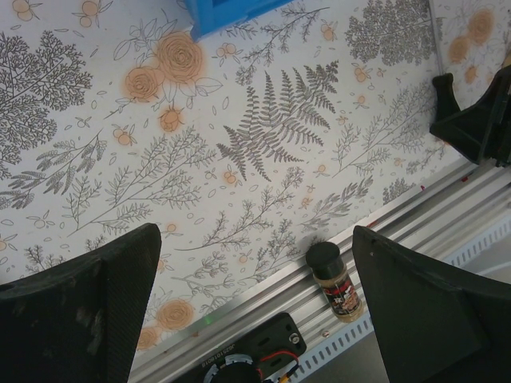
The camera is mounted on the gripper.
| sideways alignment to the blue bin at [211, 15] | 3.2 centimeters left. |
| tool tip to the blue bin at [211, 15] along axis | 15.6 centimeters. |
